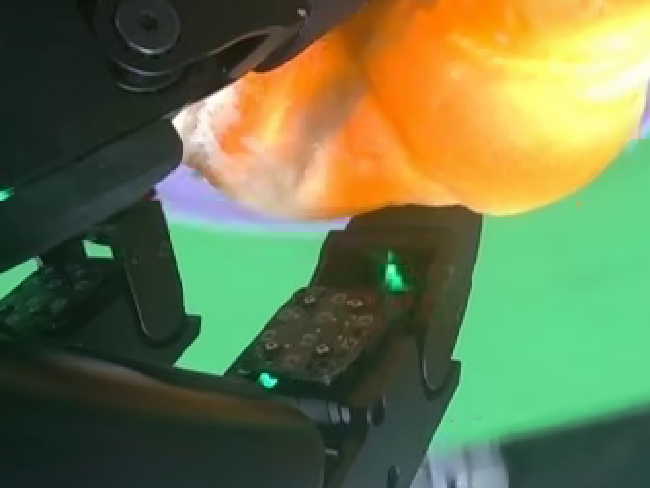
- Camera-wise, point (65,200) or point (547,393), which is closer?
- Should be point (65,200).
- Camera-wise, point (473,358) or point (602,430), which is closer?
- Should be point (473,358).
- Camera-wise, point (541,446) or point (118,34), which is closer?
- Should be point (118,34).
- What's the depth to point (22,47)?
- Point (22,47) sits about 7.0 centimetres away.
